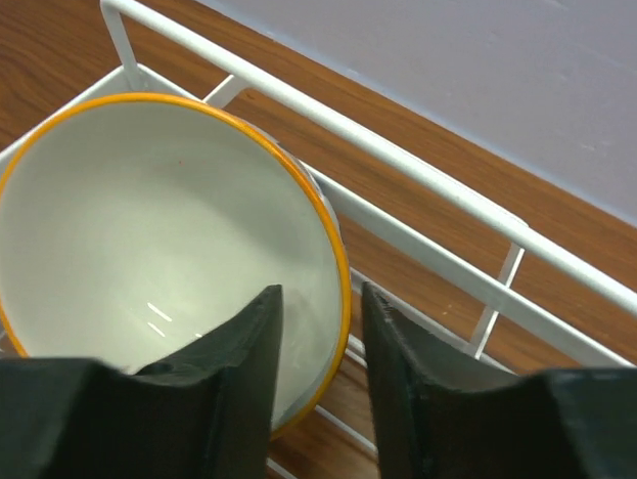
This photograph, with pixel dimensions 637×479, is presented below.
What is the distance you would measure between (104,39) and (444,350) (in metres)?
0.33

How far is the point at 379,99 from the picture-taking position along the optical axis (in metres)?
0.30

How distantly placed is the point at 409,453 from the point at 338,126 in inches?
2.94

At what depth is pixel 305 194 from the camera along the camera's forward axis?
0.12 m

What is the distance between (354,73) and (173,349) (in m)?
0.24

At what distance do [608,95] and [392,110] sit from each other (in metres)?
0.13

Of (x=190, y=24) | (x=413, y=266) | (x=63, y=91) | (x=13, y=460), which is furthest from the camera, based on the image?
(x=190, y=24)

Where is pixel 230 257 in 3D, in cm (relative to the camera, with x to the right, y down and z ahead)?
(-3.2, 0.7, 14.7)

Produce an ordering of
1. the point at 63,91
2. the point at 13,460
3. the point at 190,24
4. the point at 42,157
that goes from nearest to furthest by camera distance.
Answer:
the point at 13,460, the point at 42,157, the point at 63,91, the point at 190,24

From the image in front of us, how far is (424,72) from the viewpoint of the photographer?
278 mm

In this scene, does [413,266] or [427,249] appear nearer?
[427,249]

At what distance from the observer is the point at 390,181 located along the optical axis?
27.1cm

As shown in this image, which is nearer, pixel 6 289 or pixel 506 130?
pixel 6 289

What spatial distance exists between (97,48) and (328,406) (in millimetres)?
292

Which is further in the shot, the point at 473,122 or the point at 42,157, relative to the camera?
the point at 473,122

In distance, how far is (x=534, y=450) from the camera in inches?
1.32

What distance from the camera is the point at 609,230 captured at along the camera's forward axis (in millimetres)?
273

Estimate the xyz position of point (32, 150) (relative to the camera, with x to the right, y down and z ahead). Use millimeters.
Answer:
(-86, -27, 121)

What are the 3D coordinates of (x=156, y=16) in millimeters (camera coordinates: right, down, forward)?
(-45, -62, 113)

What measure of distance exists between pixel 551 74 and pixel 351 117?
0.13m

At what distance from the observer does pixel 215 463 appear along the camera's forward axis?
67mm

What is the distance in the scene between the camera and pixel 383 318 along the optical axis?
0.345ft

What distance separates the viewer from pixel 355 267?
242mm
